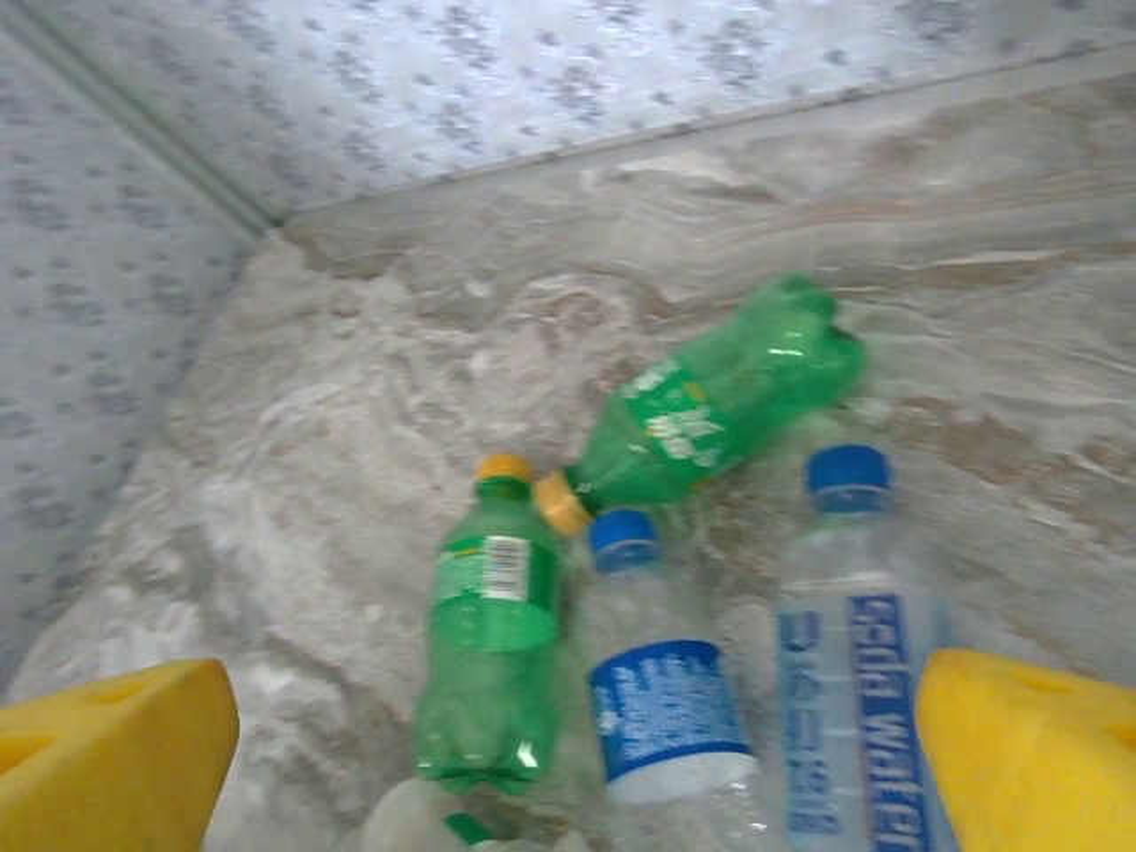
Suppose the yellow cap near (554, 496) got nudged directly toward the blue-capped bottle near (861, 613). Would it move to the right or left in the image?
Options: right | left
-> right
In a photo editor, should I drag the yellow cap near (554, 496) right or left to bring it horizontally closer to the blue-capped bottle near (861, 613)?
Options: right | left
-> right
